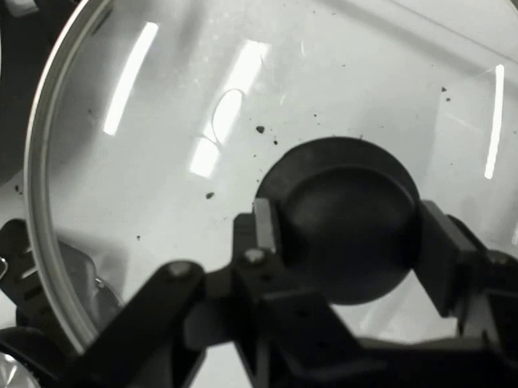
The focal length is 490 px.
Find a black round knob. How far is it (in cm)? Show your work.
Position in the image: (338, 186)
Opposite edges: (315, 140), (379, 296)
Apparent span = √((379 − 315)² + (296 − 140)²) = 169 px
True span ≈ 5.6 cm
Distance from the camera = focal length × true span / apparent span = 490 × 5.6 / 169 = 16.2 cm
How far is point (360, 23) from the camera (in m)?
0.33
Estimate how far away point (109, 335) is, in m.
0.10
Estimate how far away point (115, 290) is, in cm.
38.4
